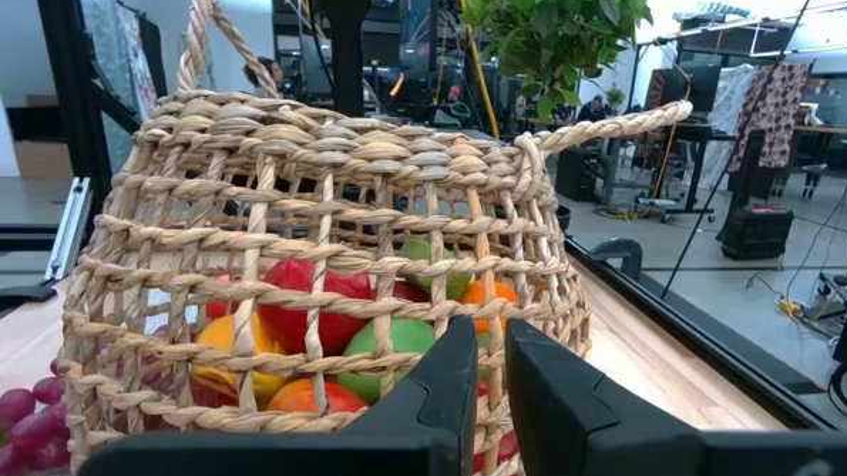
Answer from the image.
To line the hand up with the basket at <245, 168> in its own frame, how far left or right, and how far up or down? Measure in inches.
Shift 3.9 inches left and 0.8 inches up.

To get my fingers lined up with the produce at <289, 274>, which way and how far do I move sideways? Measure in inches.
Close to 3.0 inches left.

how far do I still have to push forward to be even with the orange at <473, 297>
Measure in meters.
Close to 0.092 meters.

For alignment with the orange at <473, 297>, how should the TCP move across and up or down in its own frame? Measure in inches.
Move the gripper 0.1 inches left and 1.4 inches down.

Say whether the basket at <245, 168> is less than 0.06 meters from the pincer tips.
no

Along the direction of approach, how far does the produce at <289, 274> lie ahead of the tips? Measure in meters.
About 0.074 meters along the axis.

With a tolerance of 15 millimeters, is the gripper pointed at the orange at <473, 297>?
no

